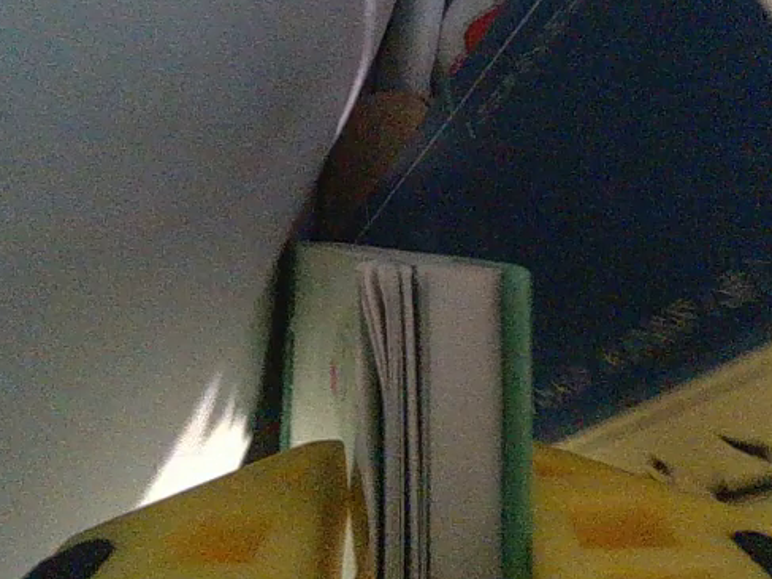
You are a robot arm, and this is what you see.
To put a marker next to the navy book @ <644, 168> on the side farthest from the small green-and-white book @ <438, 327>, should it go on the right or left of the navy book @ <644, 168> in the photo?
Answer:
right
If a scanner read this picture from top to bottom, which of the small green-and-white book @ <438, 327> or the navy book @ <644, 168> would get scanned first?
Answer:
the navy book
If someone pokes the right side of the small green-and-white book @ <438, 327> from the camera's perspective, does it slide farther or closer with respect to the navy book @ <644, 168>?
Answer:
farther
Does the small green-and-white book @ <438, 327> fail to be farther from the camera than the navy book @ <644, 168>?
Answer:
yes
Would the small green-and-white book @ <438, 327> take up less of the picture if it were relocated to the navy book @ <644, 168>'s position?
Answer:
yes
